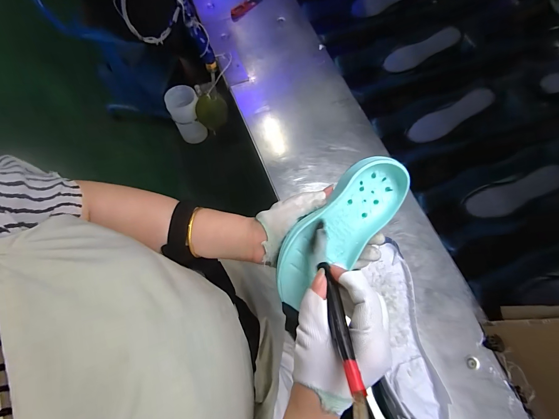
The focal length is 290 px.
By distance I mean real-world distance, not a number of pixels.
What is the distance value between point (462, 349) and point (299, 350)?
34.3cm

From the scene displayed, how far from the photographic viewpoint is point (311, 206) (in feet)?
1.08

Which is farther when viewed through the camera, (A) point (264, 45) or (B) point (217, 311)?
(A) point (264, 45)

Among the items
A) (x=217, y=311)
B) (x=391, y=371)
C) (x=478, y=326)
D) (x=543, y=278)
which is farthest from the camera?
(x=543, y=278)

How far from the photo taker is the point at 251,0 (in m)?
0.68

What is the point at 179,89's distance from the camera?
0.67 metres

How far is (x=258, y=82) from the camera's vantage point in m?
0.62

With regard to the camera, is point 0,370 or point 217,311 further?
point 217,311

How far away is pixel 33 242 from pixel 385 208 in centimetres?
31.3

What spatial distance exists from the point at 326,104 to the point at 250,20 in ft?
0.90

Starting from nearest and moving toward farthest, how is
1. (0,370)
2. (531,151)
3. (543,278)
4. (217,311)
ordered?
(0,370) < (217,311) < (543,278) < (531,151)

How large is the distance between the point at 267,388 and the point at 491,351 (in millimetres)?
343

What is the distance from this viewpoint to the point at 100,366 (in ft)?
0.55

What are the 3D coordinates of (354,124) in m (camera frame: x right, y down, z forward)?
(0.150, -0.170, 0.582)

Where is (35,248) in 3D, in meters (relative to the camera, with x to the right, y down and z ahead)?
(-0.156, 0.025, 0.187)

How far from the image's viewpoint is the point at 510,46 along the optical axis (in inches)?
30.47

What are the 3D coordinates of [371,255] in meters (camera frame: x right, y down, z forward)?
(0.103, 0.051, 0.328)

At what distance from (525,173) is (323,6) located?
60.0 centimetres

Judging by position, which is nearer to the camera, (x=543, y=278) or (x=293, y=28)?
(x=543, y=278)

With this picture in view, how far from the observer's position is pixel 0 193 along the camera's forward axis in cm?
22.2

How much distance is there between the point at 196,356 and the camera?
0.23 meters

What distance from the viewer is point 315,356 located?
240 mm

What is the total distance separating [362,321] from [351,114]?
1.522 feet
